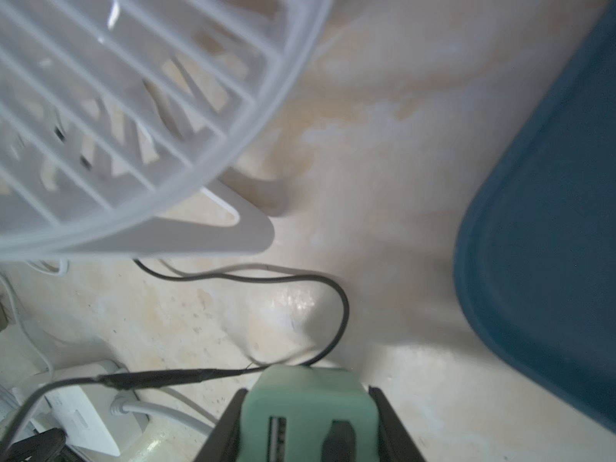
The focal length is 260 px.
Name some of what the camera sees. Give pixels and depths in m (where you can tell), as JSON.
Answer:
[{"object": "green plug", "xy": [310, 412], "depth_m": 0.068}, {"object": "small white desk fan", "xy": [84, 120]}]

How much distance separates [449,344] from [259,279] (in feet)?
0.27

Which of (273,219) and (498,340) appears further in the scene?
(273,219)

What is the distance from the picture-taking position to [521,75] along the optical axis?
6.4cm

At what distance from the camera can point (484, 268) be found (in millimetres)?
78

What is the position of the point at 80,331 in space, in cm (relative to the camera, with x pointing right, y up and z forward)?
(-21.5, -8.9, 24.3)

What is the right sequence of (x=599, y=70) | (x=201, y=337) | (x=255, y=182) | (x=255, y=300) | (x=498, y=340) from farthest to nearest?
(x=201, y=337)
(x=255, y=300)
(x=255, y=182)
(x=498, y=340)
(x=599, y=70)

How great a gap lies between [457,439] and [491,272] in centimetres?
7.2

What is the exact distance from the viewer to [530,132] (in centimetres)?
6.5

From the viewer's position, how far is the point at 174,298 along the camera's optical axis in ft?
0.52

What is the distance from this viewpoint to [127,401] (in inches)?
8.67

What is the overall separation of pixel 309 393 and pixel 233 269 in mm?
73

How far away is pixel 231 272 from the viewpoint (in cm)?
12.9

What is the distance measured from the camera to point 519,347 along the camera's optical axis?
8.1 centimetres

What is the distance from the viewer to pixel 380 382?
0.363ft

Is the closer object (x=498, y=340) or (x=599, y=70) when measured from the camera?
(x=599, y=70)

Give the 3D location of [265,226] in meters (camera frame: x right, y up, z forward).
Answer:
(-0.017, 0.001, 0.106)
